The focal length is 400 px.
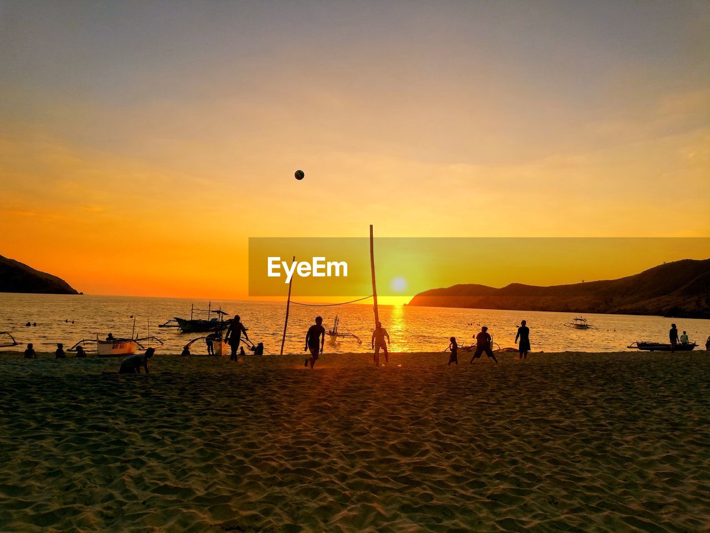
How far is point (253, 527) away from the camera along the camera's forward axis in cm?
454

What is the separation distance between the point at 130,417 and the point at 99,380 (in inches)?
203

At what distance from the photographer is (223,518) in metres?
4.72

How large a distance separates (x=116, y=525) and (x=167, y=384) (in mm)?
8508

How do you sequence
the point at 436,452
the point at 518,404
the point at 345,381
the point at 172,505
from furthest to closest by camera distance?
the point at 345,381 → the point at 518,404 → the point at 436,452 → the point at 172,505

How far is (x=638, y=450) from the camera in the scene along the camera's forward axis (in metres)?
7.34

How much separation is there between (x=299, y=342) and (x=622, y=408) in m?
43.5

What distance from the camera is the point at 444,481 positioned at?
5953 millimetres

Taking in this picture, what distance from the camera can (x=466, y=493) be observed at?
5.59 meters

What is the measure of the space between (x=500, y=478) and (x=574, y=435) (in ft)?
10.1

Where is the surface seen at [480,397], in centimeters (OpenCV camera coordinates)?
(371, 388, 1182)

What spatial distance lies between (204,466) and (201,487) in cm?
75

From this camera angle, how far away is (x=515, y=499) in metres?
5.44

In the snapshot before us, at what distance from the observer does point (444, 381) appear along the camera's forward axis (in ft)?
48.8

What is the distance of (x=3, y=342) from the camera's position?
1572 inches

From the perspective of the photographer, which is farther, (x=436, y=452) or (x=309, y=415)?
(x=309, y=415)

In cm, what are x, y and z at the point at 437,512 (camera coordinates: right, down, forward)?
(105, 311, 505)

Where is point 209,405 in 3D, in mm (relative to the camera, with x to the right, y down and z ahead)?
(-3607, 3442, 9859)

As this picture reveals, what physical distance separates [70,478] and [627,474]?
27.3 ft

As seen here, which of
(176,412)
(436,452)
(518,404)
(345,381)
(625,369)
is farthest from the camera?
(625,369)

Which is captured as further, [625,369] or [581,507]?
[625,369]

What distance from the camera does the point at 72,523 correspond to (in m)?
4.49
